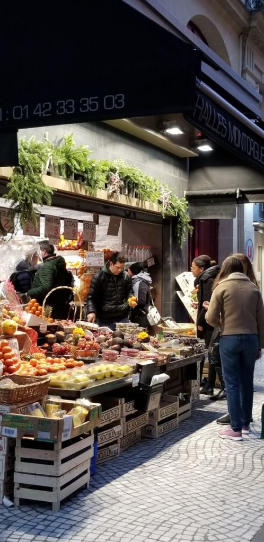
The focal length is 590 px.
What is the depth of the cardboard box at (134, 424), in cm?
602.3
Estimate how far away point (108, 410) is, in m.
5.65
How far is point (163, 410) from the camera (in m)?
6.58
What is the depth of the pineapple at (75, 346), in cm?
656.2
